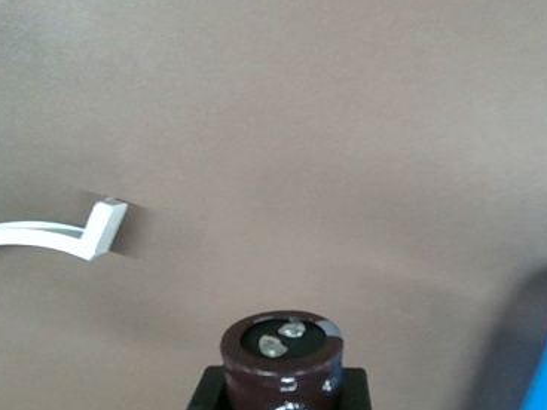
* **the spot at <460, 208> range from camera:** 27.3 cm
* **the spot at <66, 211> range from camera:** 27.5 cm
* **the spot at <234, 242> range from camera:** 27.7 cm
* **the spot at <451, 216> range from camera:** 27.3 cm
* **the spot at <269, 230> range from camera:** 27.6 cm
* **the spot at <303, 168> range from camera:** 27.1 cm
